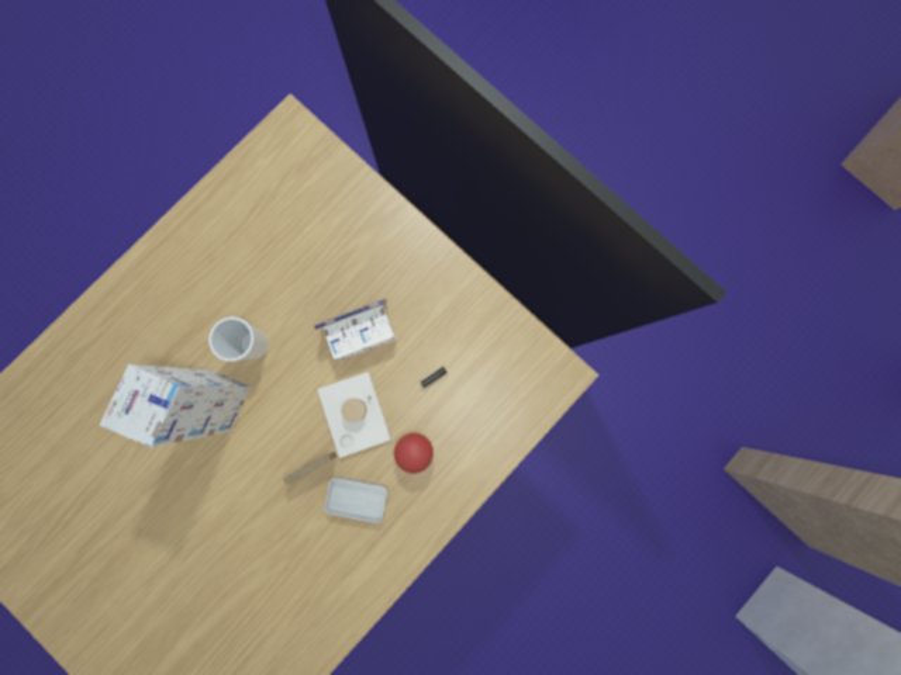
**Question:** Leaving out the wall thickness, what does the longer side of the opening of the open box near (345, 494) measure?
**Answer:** roughly 4 inches

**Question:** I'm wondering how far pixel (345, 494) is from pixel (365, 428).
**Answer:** roughly 5 inches

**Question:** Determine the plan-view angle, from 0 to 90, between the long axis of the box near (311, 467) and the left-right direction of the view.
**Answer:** roughly 28 degrees

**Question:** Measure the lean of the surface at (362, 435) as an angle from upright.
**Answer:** roughly 89 degrees

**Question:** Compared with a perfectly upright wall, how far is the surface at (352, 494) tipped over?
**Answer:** roughly 90 degrees

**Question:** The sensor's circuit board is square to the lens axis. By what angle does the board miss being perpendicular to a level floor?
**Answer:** roughly 84 degrees

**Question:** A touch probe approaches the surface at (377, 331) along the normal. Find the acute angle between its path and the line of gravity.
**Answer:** roughly 0 degrees

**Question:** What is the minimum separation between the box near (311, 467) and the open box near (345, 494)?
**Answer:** roughly 1 inch

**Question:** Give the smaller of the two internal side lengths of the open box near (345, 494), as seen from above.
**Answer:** roughly 2 inches

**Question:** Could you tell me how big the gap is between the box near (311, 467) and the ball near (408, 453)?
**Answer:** roughly 4 inches

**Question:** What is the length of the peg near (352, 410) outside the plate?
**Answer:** roughly 1 inch

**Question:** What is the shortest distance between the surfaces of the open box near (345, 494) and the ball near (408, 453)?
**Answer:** roughly 2 inches

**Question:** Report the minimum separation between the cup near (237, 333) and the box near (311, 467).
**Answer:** roughly 8 inches

